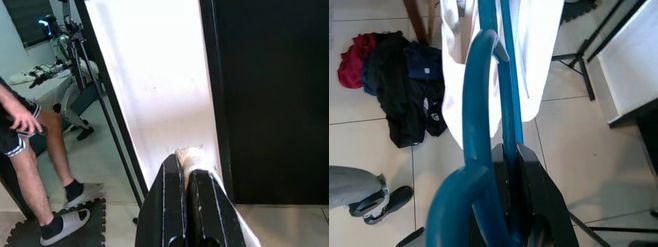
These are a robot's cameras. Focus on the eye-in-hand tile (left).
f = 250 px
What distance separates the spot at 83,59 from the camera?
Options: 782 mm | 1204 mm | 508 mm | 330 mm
782 mm
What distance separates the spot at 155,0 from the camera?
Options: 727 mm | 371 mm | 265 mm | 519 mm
727 mm
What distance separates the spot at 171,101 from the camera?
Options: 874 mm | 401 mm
874 mm
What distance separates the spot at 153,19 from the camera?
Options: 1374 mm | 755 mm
755 mm
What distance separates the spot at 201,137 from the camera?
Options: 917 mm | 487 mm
917 mm
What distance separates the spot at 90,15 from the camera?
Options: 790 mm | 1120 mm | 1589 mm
790 mm
